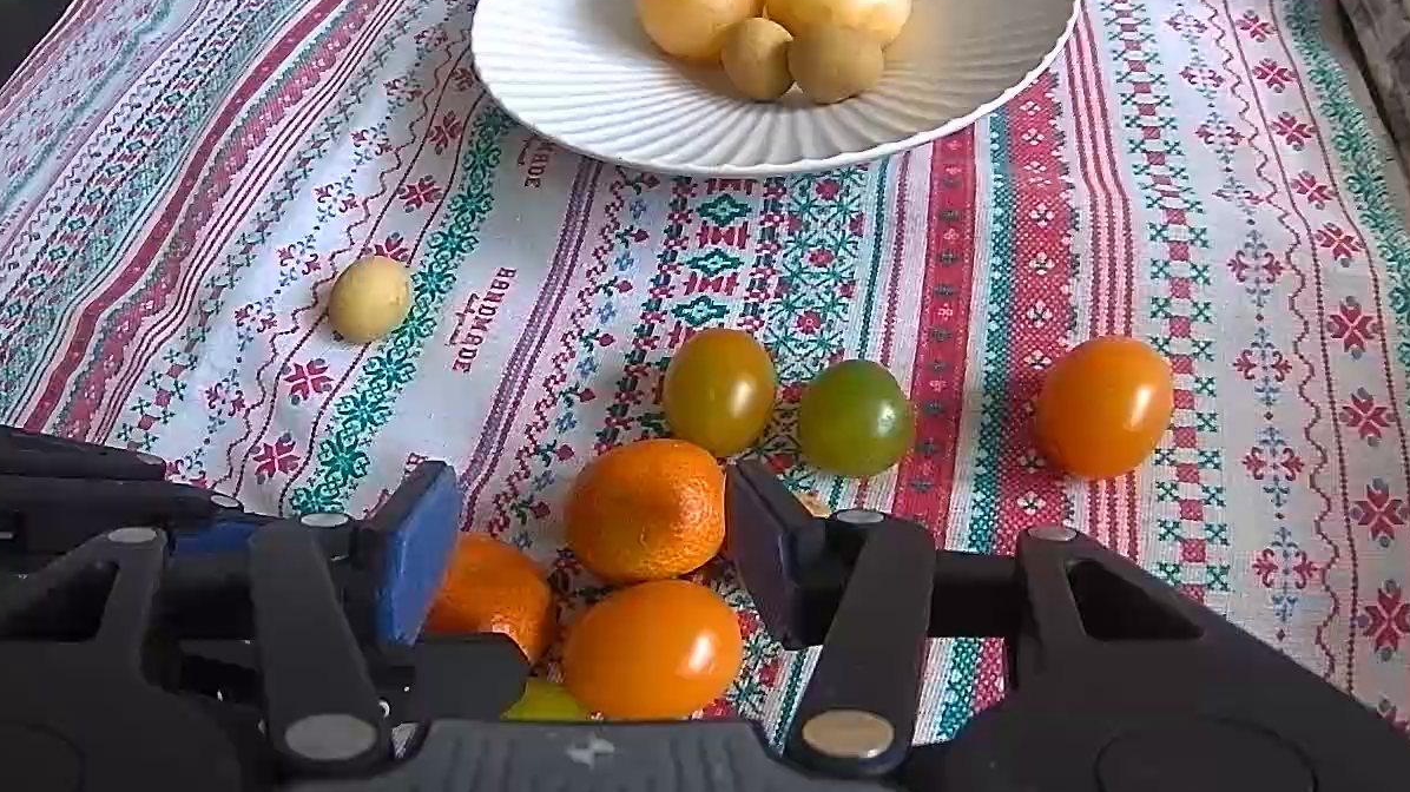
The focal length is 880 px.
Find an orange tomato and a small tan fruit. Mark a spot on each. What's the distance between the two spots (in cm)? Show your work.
Orange tomato: pixel (1101, 406), depth ≈ 17.0 cm
Small tan fruit: pixel (370, 297), depth ≈ 26.8 cm
Gap in the image plane ≈ 18.3 cm
Depth gap = 26.8 − 17.0 = 9.8 cm
Total distance = √(gap in the image plane² + depth gap²) = √(18.3² + 9.8²) = 20.8 cm
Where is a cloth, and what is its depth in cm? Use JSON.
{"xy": [1184, 208], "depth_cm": 20.9}
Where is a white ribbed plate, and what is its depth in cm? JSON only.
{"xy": [546, 54], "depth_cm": 30.0}
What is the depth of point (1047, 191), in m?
0.23
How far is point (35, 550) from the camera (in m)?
0.15
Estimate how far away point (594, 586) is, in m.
0.20
